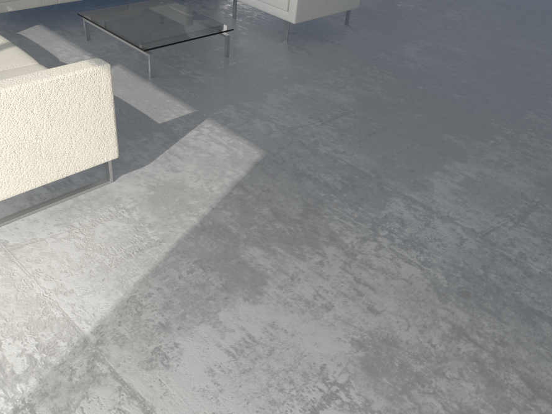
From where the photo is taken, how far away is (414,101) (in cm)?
355

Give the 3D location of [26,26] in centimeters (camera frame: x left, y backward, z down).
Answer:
(179, -396, -130)

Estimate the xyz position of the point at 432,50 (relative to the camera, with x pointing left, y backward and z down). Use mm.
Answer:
(-1252, -4362, -1249)

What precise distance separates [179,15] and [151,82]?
2.49ft

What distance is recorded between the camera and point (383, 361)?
186 centimetres

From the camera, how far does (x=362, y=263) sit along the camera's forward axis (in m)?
2.25

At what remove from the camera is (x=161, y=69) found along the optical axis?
3585 millimetres

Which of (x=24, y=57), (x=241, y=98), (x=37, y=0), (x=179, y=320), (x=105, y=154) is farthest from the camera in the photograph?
(x=37, y=0)

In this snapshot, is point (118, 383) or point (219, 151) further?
point (219, 151)

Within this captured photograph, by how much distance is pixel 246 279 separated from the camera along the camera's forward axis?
2118mm

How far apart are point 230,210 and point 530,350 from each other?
1319 millimetres

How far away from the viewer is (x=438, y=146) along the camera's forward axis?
3.10 meters

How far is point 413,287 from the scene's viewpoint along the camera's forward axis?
7.09 feet

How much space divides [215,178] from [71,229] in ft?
2.31

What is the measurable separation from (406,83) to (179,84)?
1546 millimetres

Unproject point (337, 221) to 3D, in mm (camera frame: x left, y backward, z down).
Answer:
(-278, -2460, 65)

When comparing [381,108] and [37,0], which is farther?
[37,0]

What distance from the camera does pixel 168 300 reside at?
6.55ft

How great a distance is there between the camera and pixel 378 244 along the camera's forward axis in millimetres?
2356

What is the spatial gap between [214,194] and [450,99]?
6.33 ft

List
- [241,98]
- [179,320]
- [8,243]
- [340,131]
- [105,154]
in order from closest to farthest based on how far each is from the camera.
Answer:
1. [179,320]
2. [8,243]
3. [105,154]
4. [340,131]
5. [241,98]

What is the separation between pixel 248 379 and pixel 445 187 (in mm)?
1527

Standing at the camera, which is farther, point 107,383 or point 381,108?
point 381,108
